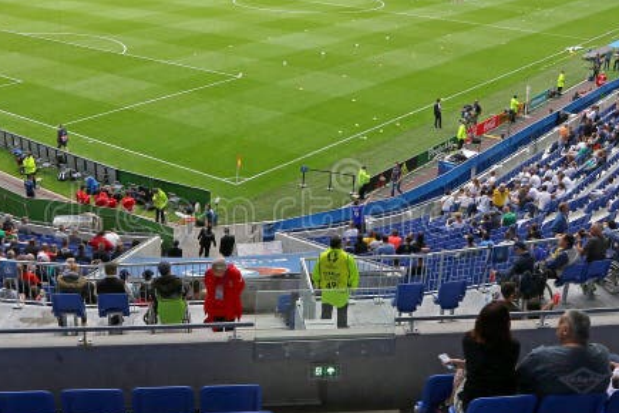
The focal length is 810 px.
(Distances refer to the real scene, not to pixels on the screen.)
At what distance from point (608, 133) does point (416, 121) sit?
322 inches

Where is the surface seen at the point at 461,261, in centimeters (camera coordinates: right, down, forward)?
(248, 89, 1344)

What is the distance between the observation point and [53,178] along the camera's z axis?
27395 mm

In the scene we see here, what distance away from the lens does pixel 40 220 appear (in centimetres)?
2240

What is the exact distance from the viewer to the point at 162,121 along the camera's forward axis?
3277 cm

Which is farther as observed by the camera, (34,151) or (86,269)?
(34,151)

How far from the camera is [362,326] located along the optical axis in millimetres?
9339

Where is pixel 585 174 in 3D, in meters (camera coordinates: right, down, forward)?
(7.99, -0.94, 24.04)

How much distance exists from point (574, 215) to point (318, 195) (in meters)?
9.53

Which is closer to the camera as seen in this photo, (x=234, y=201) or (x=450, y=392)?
(x=450, y=392)

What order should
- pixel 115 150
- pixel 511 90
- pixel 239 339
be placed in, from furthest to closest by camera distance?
pixel 511 90, pixel 115 150, pixel 239 339

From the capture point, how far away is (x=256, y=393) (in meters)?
8.01

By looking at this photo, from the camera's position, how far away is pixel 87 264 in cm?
1553

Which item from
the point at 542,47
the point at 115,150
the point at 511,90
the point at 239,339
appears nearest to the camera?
the point at 239,339

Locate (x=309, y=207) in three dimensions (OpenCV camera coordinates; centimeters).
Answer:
(-2, 2, 2576)

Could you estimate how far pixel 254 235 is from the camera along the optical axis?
22957 millimetres

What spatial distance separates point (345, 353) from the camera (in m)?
9.38

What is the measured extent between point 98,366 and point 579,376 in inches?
199

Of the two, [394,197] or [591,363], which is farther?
[394,197]

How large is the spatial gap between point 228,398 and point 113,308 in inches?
119

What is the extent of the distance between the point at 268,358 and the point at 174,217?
1572cm

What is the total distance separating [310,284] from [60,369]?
3.32 m

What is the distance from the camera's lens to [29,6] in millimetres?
56125
